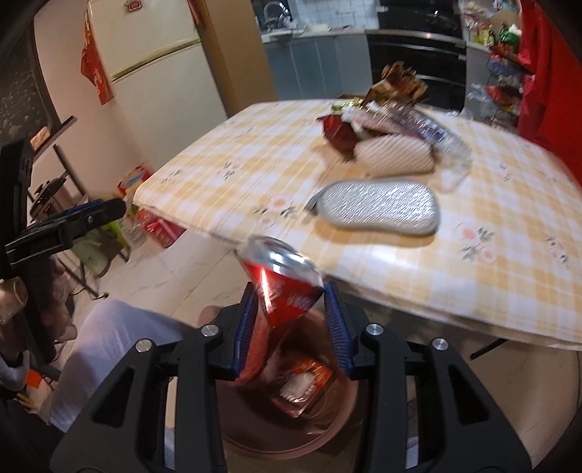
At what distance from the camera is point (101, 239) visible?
102.2 centimetres

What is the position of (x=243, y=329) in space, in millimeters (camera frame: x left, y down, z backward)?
(19, 37, -80)

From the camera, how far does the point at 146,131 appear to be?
765mm

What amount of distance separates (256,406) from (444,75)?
231.1cm

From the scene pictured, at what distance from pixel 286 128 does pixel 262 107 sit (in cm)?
29.8

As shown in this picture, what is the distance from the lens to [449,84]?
1.214m

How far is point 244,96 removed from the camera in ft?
3.353

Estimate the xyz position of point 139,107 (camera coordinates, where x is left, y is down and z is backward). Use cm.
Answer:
(65.2, -53.9, -67.9)

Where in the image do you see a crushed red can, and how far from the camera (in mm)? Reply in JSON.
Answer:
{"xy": [282, 287], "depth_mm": 99}

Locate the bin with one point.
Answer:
[255,429]

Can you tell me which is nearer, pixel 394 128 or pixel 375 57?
pixel 394 128

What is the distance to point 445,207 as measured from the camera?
0.253 m

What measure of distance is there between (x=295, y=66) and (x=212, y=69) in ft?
2.363

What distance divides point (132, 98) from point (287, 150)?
0.795 m

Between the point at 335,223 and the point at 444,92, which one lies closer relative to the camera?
the point at 335,223

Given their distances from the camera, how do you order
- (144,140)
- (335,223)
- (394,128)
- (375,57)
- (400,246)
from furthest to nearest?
(375,57)
(144,140)
(394,128)
(335,223)
(400,246)

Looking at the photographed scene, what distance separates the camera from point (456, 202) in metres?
0.253

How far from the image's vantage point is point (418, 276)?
20.4cm

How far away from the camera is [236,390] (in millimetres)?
378
